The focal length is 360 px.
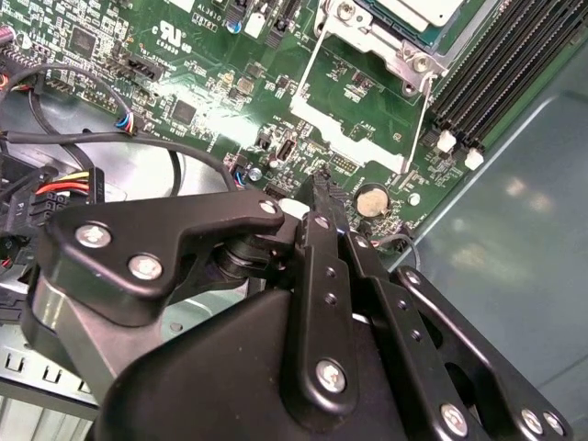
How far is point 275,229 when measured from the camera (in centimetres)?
11.2

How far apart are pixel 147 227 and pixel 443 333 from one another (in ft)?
0.282

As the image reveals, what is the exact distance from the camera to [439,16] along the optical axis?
0.558 feet

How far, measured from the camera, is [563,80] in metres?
0.187

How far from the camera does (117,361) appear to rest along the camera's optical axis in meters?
0.061

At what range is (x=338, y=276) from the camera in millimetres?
95

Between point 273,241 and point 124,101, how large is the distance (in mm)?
127

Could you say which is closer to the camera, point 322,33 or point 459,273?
point 322,33

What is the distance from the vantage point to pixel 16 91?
0.644 ft

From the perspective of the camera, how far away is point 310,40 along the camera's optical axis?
7.21 inches

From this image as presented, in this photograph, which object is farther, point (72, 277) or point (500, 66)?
point (500, 66)

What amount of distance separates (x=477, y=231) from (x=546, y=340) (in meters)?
0.071

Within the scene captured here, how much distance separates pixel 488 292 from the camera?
173 millimetres

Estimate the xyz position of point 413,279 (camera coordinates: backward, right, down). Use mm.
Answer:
(-120, 40, 20)

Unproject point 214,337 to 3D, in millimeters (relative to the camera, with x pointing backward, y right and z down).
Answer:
(-68, -15, 22)

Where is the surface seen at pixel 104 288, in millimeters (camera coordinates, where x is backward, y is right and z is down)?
(-64, -33, 12)

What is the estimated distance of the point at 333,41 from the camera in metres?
0.184

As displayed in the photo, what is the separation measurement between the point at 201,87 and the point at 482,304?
7.12 inches

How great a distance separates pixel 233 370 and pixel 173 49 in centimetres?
17.4

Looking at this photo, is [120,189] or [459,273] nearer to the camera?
[459,273]

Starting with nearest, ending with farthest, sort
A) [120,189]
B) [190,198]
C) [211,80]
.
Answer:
[190,198] < [211,80] < [120,189]

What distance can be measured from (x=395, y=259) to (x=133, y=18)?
208 millimetres

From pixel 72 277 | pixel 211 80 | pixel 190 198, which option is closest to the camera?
pixel 72 277
